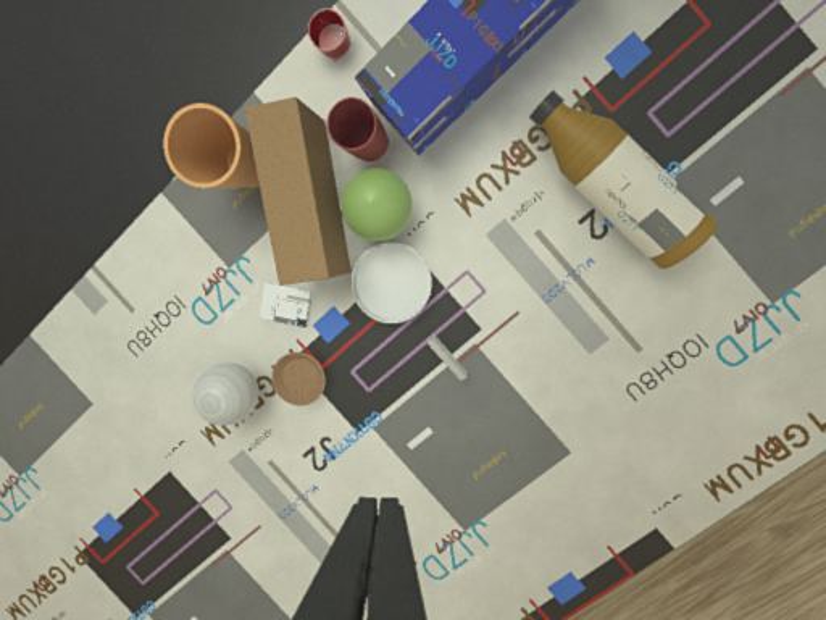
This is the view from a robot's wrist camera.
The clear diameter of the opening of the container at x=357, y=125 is 4.0 centimeters.
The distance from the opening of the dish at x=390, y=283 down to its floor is 1.3 centimeters.
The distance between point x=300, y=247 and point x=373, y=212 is 7.0 centimeters.
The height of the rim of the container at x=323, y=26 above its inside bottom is 2.3 centimeters.
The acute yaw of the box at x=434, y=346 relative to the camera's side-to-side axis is 48°.
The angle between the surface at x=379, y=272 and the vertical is 90°.
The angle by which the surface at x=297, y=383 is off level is 1°.
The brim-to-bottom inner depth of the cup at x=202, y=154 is 8.2 centimeters.
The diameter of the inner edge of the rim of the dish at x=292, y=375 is 5.5 centimeters.
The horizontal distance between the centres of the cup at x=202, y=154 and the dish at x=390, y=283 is 19.1 centimeters.
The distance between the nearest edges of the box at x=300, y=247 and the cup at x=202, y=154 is 0.6 centimeters.
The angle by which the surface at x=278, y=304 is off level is 0°.
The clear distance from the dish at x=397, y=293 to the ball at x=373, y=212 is 0.6 centimeters.
